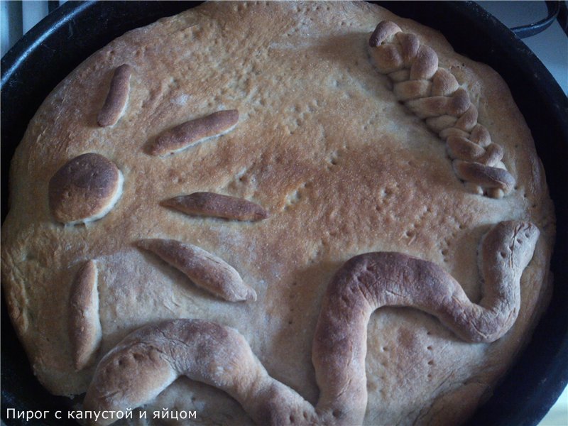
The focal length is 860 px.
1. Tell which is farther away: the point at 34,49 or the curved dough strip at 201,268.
The point at 34,49
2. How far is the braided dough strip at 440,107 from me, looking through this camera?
46.4 cm
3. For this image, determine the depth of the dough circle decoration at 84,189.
43.6 cm
